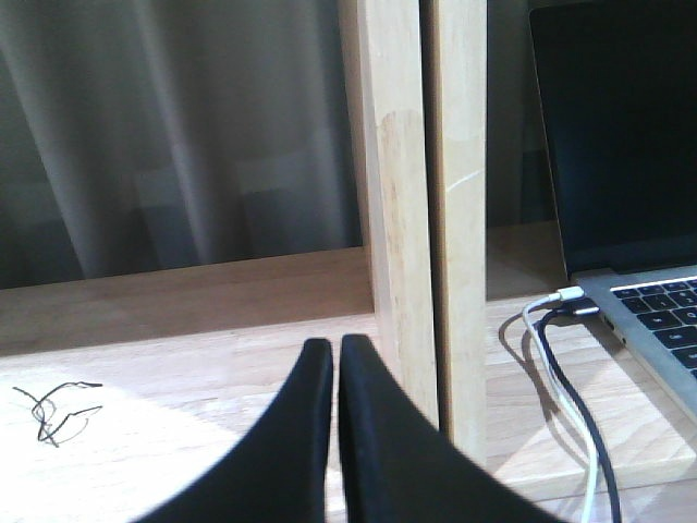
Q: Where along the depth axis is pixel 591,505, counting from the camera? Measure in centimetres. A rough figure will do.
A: 28
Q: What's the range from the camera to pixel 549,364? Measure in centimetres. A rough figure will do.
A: 35
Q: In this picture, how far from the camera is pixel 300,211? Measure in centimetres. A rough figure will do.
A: 62
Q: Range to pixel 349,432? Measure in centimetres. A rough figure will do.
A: 9
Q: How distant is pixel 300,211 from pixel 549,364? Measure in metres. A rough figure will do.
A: 0.34
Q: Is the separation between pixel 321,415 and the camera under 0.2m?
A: Yes
